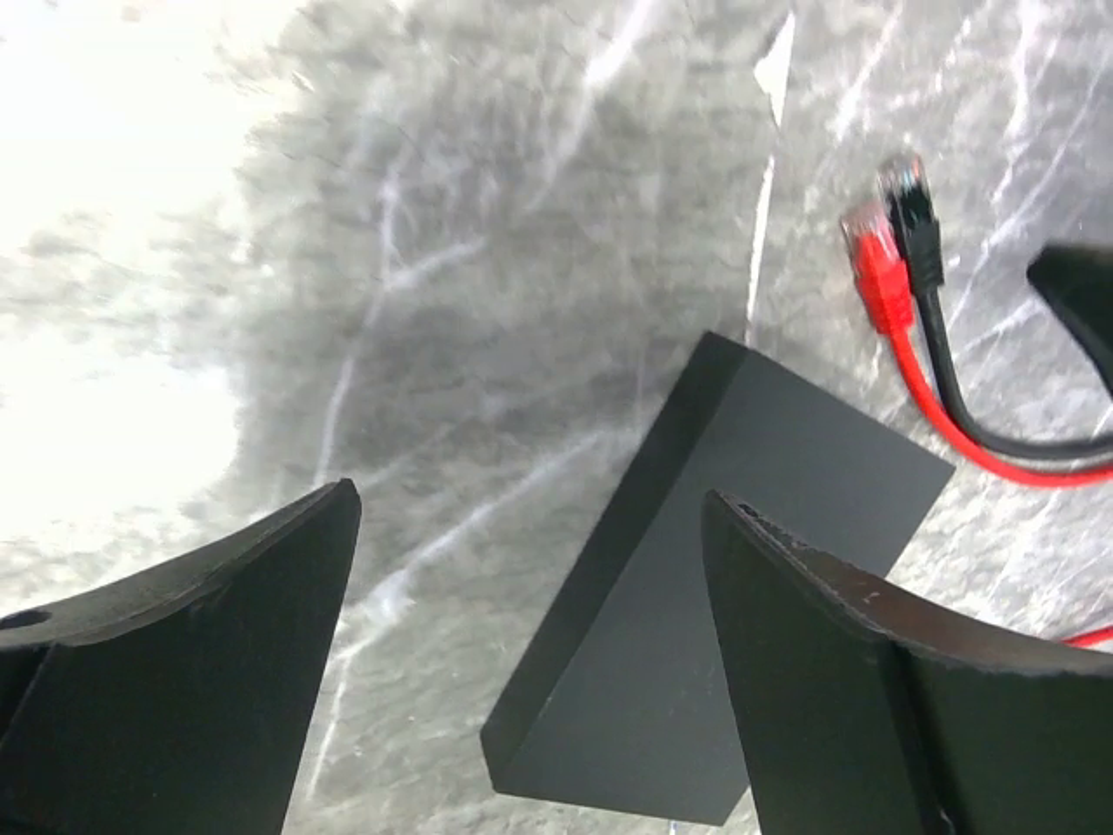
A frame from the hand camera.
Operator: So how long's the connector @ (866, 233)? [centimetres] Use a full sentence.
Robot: The actual length of the connector @ (866, 233) is close to 4.2cm.
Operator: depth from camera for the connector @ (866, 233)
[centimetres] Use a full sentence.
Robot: From the viewpoint of this photo, the connector @ (866, 233) is 20.6cm away.
